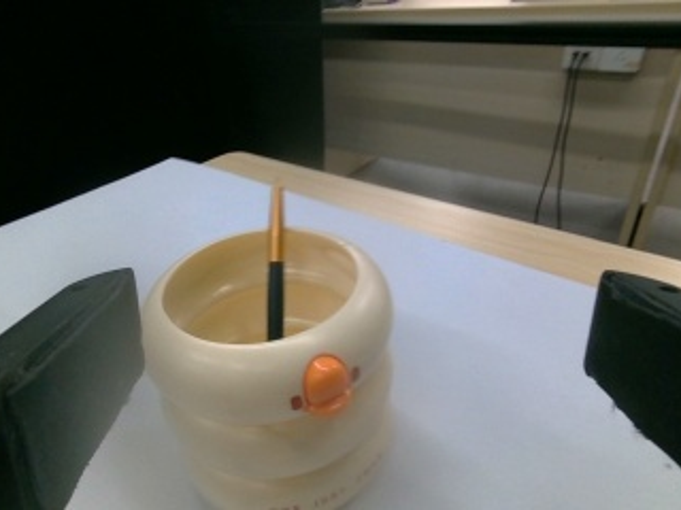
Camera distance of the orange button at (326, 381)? 0.150 m
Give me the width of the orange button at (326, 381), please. 0.015 m
